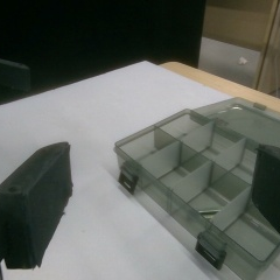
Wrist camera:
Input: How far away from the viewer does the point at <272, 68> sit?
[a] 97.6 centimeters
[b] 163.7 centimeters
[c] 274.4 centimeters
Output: b
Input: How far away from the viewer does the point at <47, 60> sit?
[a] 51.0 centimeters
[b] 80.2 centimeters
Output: b
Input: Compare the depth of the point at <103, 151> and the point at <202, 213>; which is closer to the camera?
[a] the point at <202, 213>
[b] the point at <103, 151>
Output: a
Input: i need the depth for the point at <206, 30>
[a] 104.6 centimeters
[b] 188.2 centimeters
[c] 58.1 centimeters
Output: b
